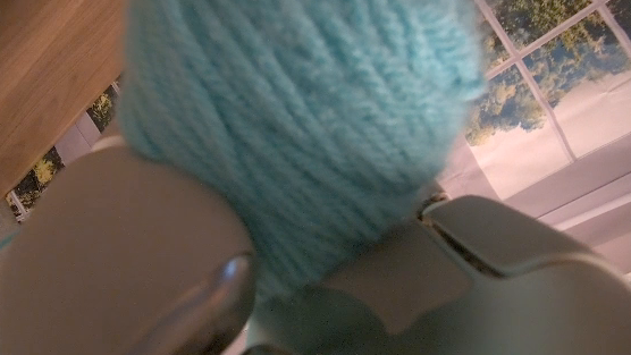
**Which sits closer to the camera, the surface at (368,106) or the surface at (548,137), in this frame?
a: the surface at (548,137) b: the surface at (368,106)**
b: the surface at (368,106)

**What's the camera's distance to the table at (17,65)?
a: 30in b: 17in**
b: 17in

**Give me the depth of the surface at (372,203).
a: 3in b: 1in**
a: 3in

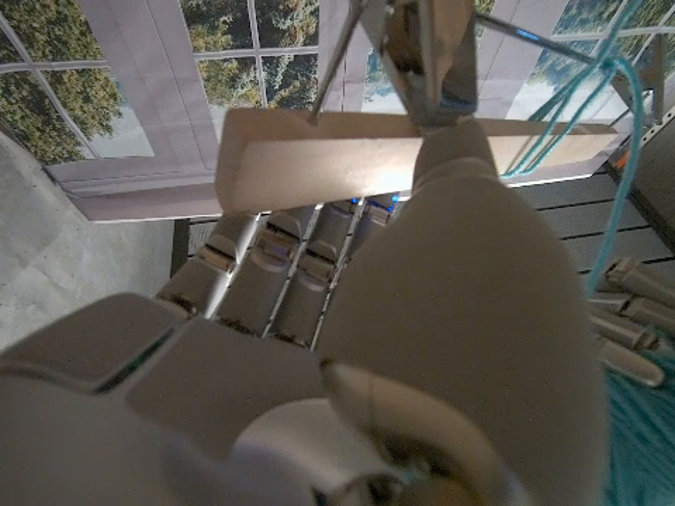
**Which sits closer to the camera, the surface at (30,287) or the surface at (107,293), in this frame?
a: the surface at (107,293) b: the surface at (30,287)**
b: the surface at (30,287)

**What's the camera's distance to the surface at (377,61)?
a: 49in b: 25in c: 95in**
b: 25in

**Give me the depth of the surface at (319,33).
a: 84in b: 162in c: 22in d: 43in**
c: 22in

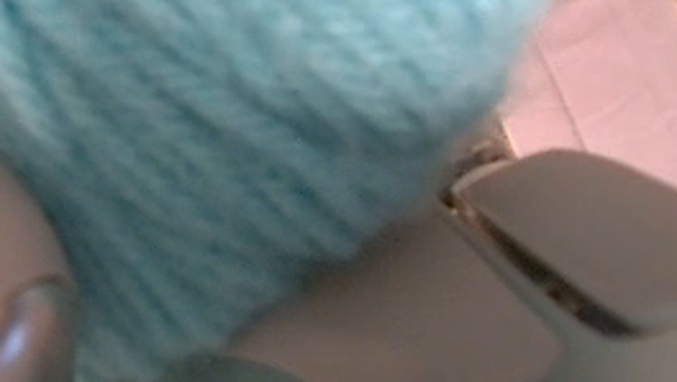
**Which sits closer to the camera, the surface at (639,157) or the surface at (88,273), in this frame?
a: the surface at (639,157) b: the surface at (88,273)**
b: the surface at (88,273)

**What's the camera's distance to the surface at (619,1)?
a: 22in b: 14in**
a: 22in

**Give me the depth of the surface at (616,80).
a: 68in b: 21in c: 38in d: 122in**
b: 21in

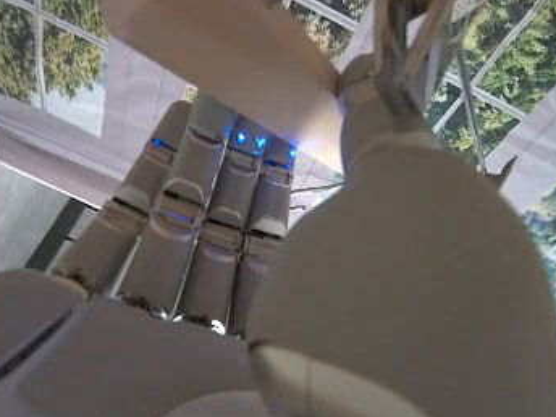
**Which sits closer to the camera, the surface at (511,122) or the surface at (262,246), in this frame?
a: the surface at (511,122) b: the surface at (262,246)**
b: the surface at (262,246)

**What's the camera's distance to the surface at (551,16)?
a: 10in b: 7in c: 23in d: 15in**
c: 23in

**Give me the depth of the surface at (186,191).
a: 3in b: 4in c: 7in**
b: 4in

